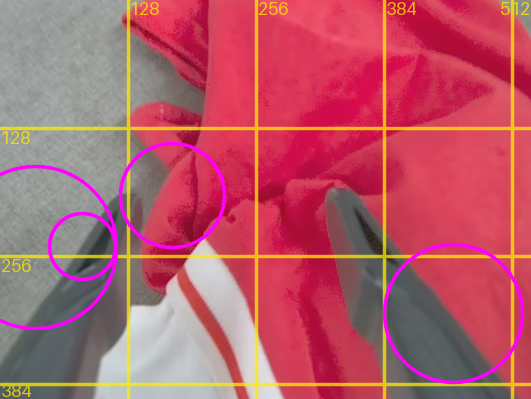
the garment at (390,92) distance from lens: 6.4 inches
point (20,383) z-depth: 2.4 inches
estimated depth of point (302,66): 6.2 inches
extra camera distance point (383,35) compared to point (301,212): 1.1 inches
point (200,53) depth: 7.6 inches
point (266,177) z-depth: 6.2 inches
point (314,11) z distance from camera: 6.6 inches
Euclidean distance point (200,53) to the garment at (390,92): 3.3 inches
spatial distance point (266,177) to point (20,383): 4.2 inches
